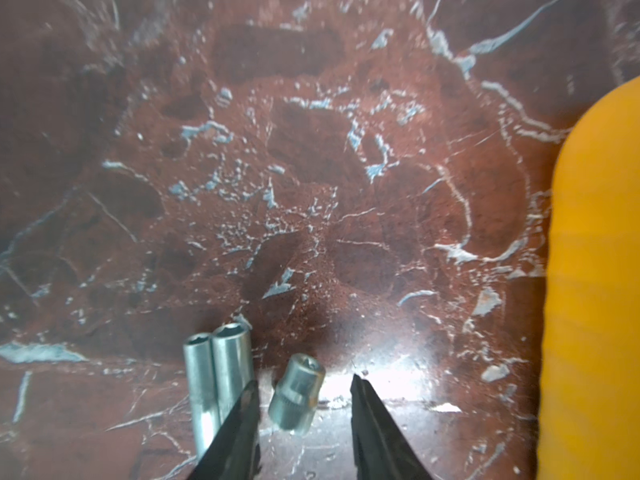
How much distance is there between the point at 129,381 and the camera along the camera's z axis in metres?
0.111

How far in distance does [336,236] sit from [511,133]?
87 mm

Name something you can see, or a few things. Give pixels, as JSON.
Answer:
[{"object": "short socket", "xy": [295, 393]}]

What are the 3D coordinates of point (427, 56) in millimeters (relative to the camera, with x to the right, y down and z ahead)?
(44, -72, 114)

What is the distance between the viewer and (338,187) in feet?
0.375

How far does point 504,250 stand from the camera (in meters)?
0.124

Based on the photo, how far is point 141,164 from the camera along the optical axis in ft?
0.345

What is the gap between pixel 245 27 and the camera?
0.346 feet

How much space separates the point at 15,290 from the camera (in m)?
0.103

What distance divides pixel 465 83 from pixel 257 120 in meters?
0.089

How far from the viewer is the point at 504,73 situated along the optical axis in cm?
11.8

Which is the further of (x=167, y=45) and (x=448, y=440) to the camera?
(x=448, y=440)

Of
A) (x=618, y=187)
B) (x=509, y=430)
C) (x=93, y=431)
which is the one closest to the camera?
(x=618, y=187)

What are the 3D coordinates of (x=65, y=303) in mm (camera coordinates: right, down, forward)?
(-106, 25, 106)

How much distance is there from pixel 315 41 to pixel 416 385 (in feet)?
0.478

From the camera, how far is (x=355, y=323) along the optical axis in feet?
0.393

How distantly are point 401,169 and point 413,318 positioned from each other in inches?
2.42
